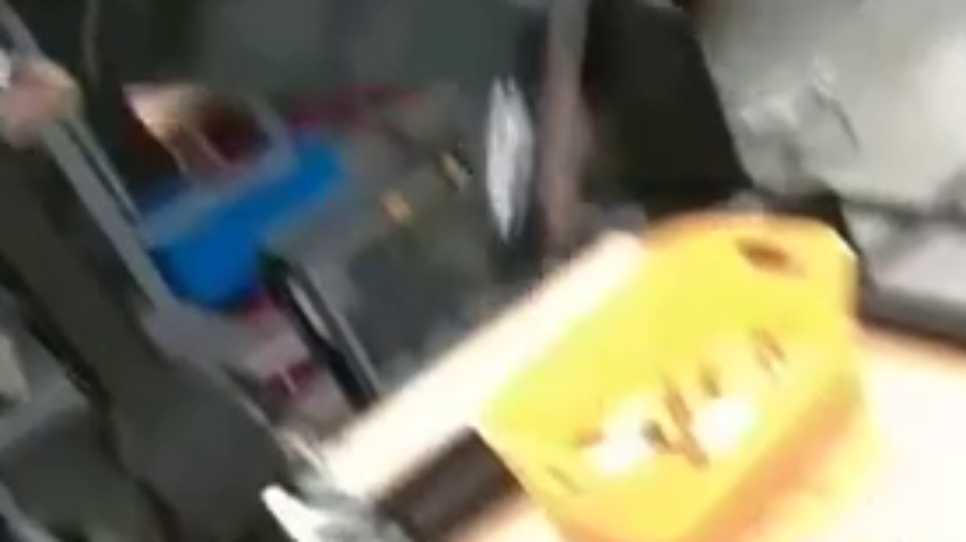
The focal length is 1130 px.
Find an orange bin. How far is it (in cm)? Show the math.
Pixel: (687, 396)
Edges: (556, 524), (838, 242)
Size in the image = √((838 − 556)² + (524 − 242)²) = 399 px
Physical size ≈ 21.8 cm
Depth = focal length × physical size ÷ size in the image = 1130 × 21.8 ÷ 399 = 61.7 cm
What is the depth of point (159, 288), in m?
2.74
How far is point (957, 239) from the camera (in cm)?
227.6
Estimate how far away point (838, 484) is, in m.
0.57
